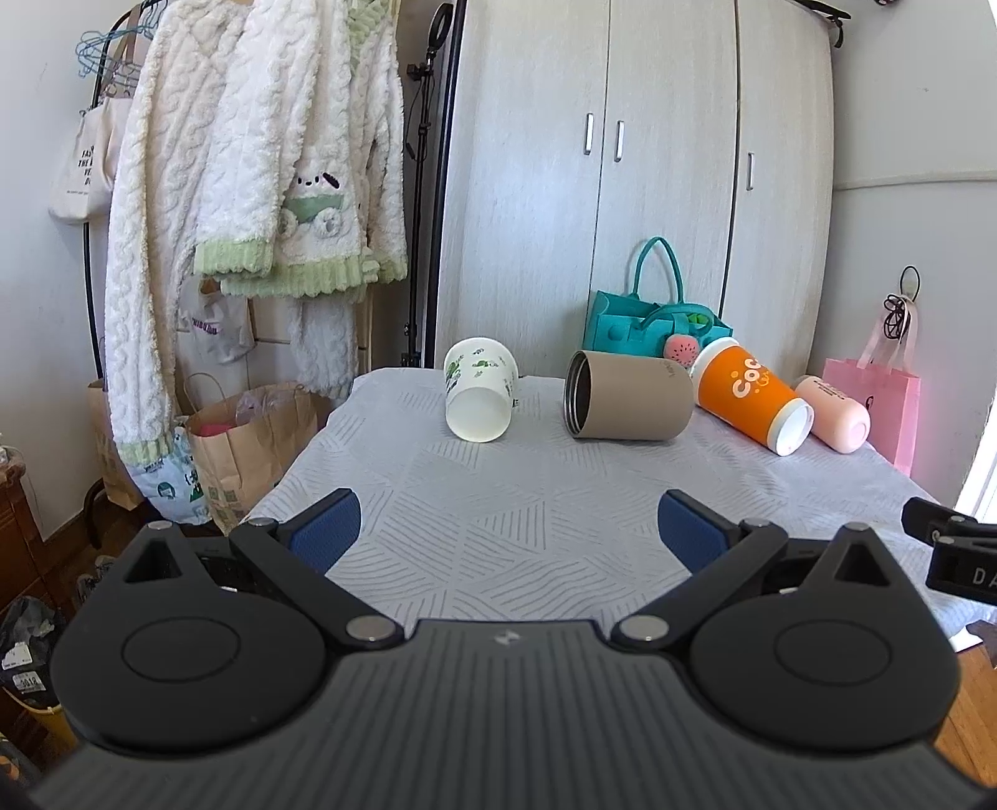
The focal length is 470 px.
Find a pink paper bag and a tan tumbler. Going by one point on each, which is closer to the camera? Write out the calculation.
Pink paper bag: pixel (888, 389), depth ≈ 74.5 cm
Tan tumbler: pixel (614, 395), depth ≈ 37.4 cm
Depths: 37.4 < 74.5
Closer to the camera: tan tumbler
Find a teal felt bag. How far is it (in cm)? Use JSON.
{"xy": [624, 324], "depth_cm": 86.6}
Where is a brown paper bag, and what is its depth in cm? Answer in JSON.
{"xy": [240, 462], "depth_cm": 84.7}
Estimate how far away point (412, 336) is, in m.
1.312
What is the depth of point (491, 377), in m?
0.380
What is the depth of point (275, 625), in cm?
5.5
